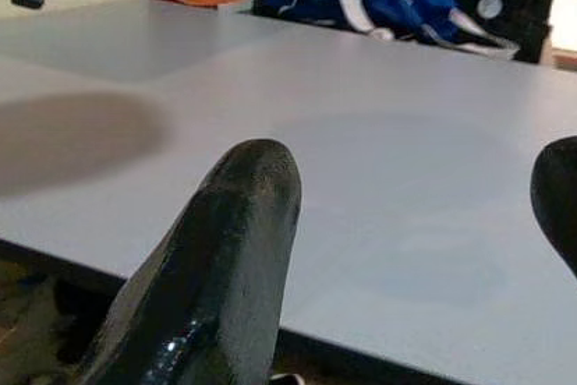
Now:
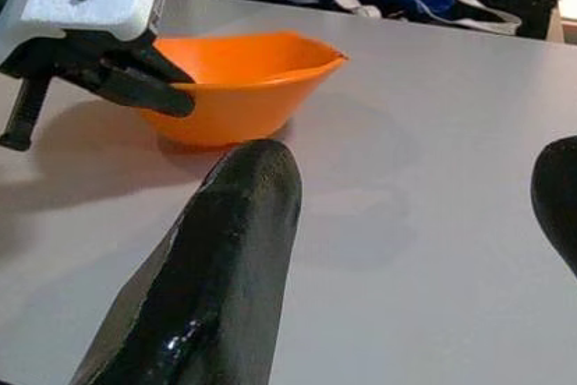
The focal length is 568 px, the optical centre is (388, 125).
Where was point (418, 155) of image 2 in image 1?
[435, 152]
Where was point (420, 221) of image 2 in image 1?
[440, 199]
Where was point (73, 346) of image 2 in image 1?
hidden
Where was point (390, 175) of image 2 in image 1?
[414, 165]
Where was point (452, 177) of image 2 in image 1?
[463, 170]
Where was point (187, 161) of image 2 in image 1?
hidden
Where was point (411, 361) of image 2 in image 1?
[441, 287]
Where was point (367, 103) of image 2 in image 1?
[389, 111]
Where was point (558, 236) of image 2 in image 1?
on the gripper
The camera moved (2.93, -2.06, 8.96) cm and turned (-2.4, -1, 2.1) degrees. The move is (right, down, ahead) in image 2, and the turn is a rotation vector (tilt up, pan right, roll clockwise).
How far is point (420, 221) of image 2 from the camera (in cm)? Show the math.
Match in image 1: (440, 199)
Lens distortion: small
Without the rotation = (440, 199) rotated by (2.4, 1, -2.1) degrees = (452, 173)
Parallax in y = 173 - 221 = -48 px
Pixels from centre = 173 - 125 = 48 px
Depth = (focal length · move down - pixels from centre · move ahead) / parallax = (568 · (-2.06) - 48 · 8.96) / (-48) = (-1170.08 - 430.08) / (-48) = -1600.16 / (-48) = 33.3 cm
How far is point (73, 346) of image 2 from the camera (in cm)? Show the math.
Match in image 1: hidden, so can't triangulate
Depth ≈ 22.8 cm
